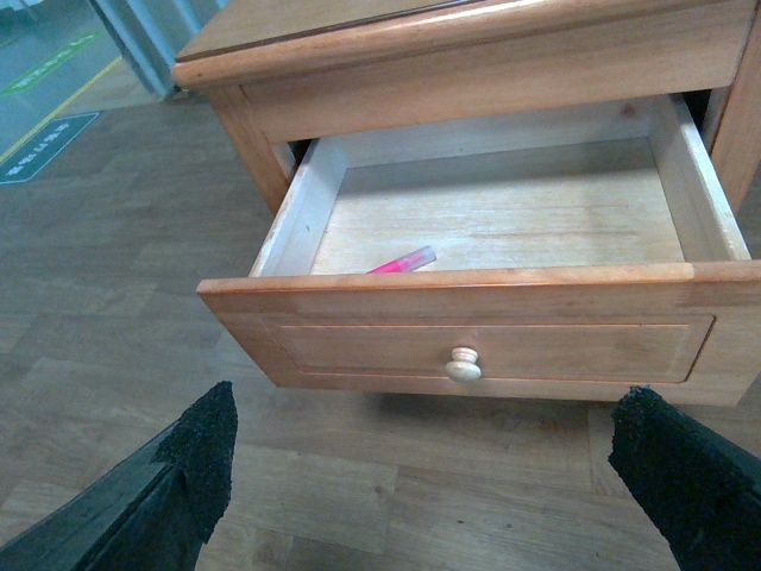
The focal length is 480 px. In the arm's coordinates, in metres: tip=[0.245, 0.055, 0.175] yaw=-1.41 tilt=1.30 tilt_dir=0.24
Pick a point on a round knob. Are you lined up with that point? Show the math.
Round knob: pixel (464, 364)
Spot straight below the gripper: below the image
Error right in the image ≈ 0.000 m
Error up in the image ≈ 0.129 m
Image right, in the arm's axes = (cos(yaw), sin(yaw)) = (cos(-1.41), sin(-1.41)) = (0.160, -0.987)
Image up, in the arm's axes = (-sin(yaw), cos(yaw)) = (0.987, 0.160)
Move = error right × image right + error up × image up = 0.000 × (0.160, -0.987) + 0.129 × (0.987, 0.160) = (0.127, 0.021) m
Goal = tip + move = (0.245, 0.055) + (0.127, 0.021) = (0.372, 0.076) m
Length of the move = √(0.127² + 0.021²) = 0.129 m
Lined up (within 0.02 m)? 0.129 ≥ 0.02, so no
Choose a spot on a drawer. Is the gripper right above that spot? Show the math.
Drawer: pixel (476, 281)
Spot straight below the gripper: below the image
Error right in the image ≈ 0.017 m
Error up in the image ≈ 0.138 m
Image right, in the arm's axes = (cos(yaw), sin(yaw)) = (cos(-1.41), sin(-1.41)) = (0.160, -0.987)
Image up, in the arm's axes = (-sin(yaw), cos(yaw)) = (0.987, 0.160)
Move = error right × image right + error up × image up = 0.017 × (0.160, -0.987) + 0.138 × (0.987, 0.160) = (0.139, 0.005) m
Goal = tip + move = (0.245, 0.055) + (0.139, 0.005) = (0.384, 0.060) m
Length of the move = √(0.139² + 0.005²) = 0.139 m
Lined up (within 0.02 m)? 0.139 ≥ 0.02, so no
